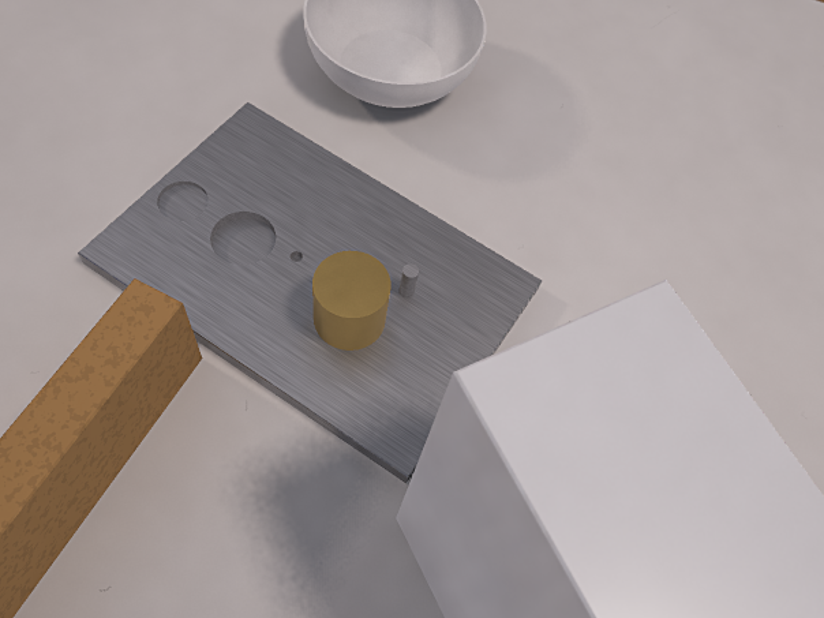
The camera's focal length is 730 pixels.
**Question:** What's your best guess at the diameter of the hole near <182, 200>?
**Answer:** 3 centimeters

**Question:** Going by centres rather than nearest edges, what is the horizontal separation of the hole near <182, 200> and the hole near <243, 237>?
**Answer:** 4 centimeters

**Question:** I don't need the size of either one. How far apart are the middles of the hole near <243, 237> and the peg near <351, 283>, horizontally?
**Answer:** 7 centimeters

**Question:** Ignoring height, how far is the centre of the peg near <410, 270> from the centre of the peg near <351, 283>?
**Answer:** 3 centimeters

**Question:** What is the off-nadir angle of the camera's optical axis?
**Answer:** 29 degrees

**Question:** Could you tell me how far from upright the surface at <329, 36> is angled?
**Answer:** 43 degrees

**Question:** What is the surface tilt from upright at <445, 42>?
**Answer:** 47 degrees

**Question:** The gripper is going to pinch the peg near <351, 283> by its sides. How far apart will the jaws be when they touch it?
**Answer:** 4 centimeters

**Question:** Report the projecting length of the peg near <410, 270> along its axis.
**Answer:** 2 centimeters

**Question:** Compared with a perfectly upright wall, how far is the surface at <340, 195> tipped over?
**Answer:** 90 degrees

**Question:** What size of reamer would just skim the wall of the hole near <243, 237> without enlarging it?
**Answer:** 3 centimeters

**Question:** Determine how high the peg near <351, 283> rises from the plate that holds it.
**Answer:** 3 centimeters

